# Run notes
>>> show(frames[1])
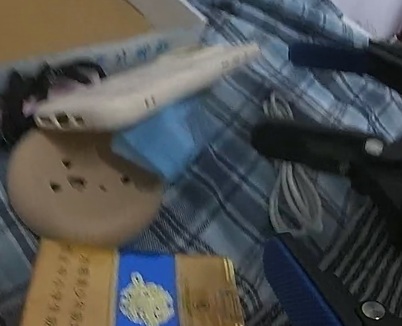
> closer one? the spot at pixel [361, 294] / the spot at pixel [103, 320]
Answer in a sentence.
The spot at pixel [103, 320] is the nearer one.
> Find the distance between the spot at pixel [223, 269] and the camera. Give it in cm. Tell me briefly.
15.1 cm.
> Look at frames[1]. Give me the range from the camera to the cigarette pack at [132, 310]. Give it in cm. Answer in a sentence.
The camera is 12.1 cm from the cigarette pack at [132, 310].
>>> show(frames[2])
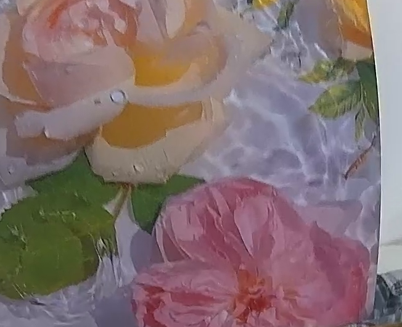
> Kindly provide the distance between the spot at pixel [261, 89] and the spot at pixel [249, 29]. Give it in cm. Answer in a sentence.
I'd say 4.3 cm.
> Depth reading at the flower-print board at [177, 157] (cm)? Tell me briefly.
24.5 cm from the camera.
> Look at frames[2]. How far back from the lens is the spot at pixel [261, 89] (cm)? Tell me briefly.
25.3 cm, roughly.
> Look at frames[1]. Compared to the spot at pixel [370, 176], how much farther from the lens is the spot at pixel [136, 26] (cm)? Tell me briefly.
Around 18.1 cm deeper.
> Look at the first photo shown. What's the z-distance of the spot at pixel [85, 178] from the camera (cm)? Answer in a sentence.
The spot at pixel [85, 178] sits about 16.6 cm away.
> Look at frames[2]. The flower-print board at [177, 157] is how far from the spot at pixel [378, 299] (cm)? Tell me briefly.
About 20.9 cm, straight-line.
